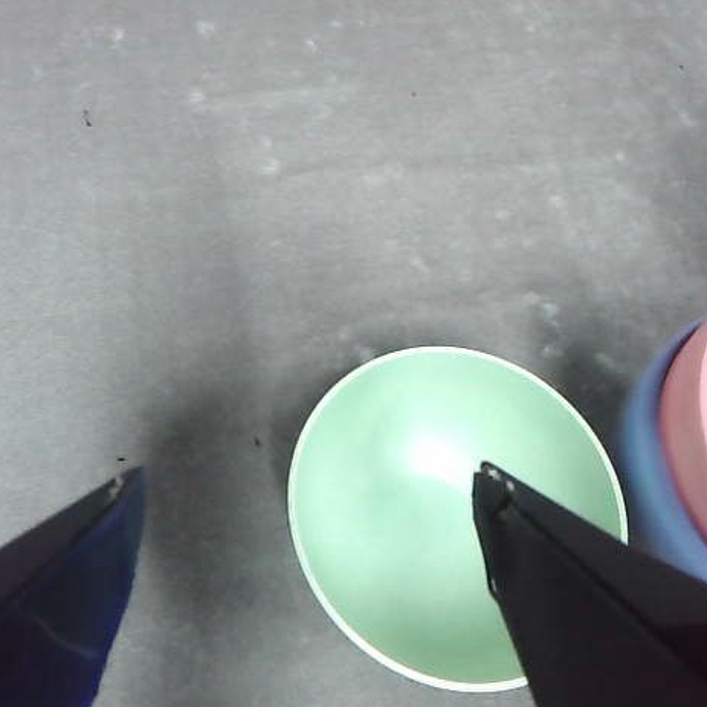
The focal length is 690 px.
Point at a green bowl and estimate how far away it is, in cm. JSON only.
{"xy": [393, 446], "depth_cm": 37.5}
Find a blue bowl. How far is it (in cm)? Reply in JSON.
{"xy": [660, 526], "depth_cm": 29.7}
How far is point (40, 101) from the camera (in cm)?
49.8
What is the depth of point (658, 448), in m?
0.296
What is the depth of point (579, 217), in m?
0.483
